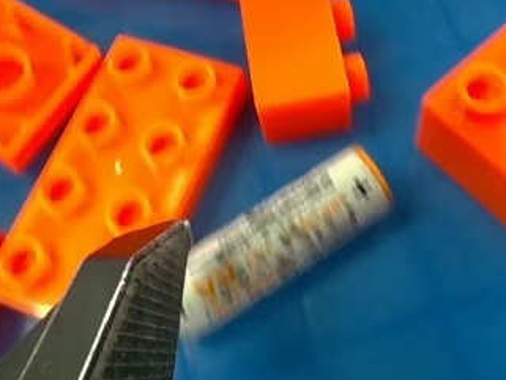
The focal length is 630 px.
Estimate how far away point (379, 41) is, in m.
0.135
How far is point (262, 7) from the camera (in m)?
0.123
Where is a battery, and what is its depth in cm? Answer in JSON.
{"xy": [282, 235], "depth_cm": 11.2}
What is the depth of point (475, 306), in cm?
11.2
